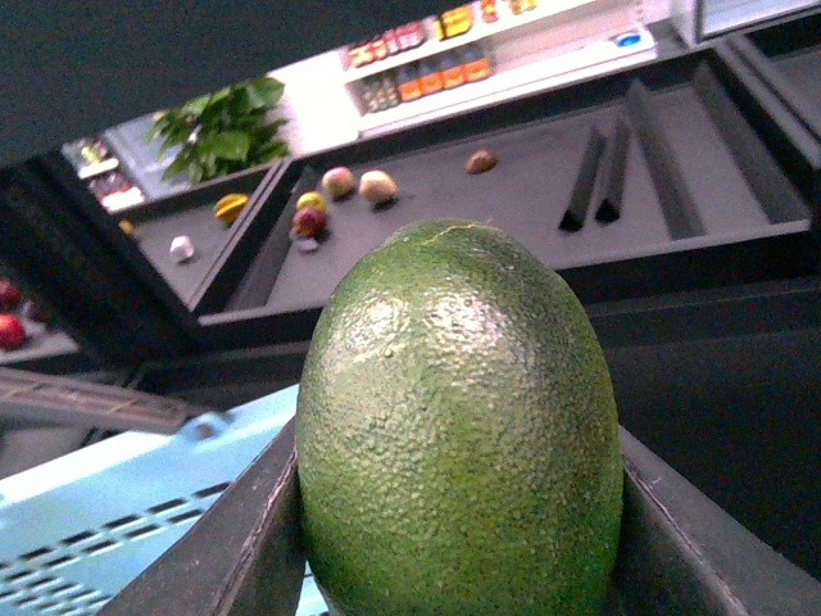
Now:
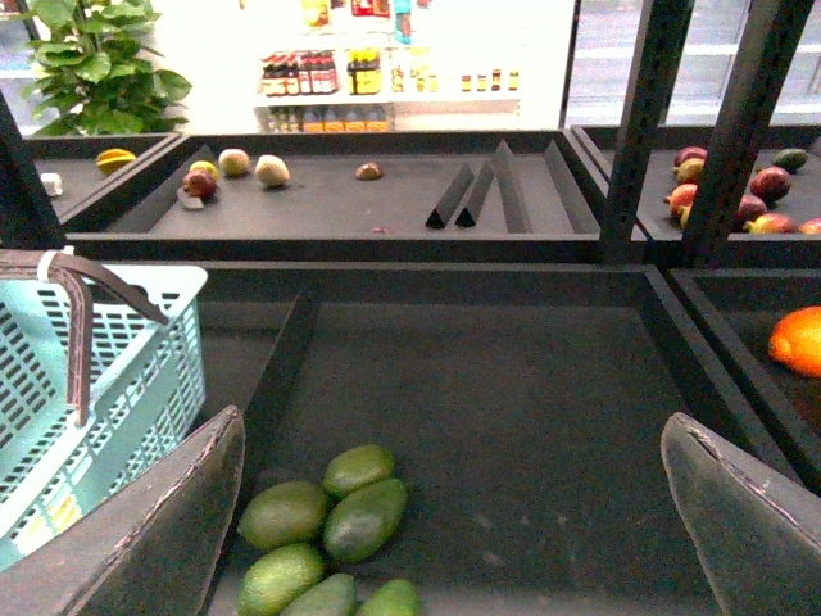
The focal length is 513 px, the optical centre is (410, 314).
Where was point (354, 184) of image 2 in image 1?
[467, 181]
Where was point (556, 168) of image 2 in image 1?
[715, 106]
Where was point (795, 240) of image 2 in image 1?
out of view
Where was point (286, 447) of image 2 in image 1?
hidden
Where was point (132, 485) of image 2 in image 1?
on the gripper
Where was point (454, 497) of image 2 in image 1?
out of view
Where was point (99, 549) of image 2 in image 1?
on the gripper
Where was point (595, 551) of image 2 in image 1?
out of view
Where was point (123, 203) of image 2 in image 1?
[244, 260]
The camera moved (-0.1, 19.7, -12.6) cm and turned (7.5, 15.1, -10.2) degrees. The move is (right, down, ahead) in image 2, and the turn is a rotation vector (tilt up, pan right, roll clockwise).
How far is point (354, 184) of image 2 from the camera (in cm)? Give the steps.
In image 1: (467, 181)
Lens distortion: small
Without the rotation = (467, 181) rotated by (-7.5, -15.1, 10.2) degrees = (348, 251)
Disparity in y = 251 − 184 = 67 px
Pixels from centre = 251 − 314 = -63 px
Depth = (focal length × move down − pixels from centre × move ahead) / disparity = (513 × 19.7 − (-63) × (-12.6)) / 67 = (10106.1 − 793.8) / 67 = 9312.3 / 67 = 139.0 cm
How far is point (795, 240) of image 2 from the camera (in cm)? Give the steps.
In image 1: out of view, so can't triangulate
Depth ≈ 85.8 cm
